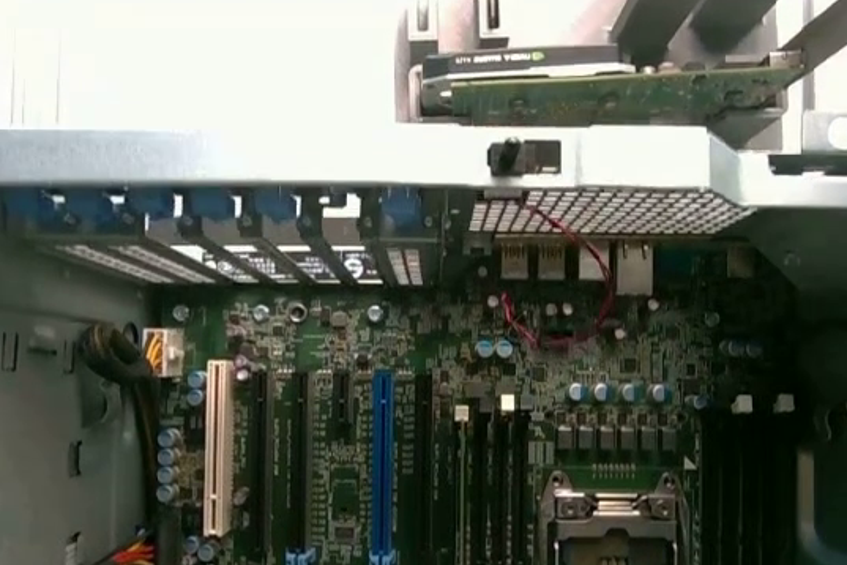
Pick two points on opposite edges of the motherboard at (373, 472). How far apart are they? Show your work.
Physical size ≈ 27.2 cm
Edges: (159, 490), (698, 446)
Size in pixels = √((698 − 159)² + (490 − 446)²) = 541 px
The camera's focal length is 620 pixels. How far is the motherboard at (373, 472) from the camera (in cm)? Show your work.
Depth = focal length × physical size / size in pixels = 620 × 27.2 / 541 = 31.2 cm
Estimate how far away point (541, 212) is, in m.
0.25
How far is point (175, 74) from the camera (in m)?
0.34
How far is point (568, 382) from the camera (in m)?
0.32
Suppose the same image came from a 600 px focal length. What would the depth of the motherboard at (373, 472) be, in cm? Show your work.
Depth = focal length × physical size / size in pixels = 600 × 27.2 / 541 = 30.2 cm
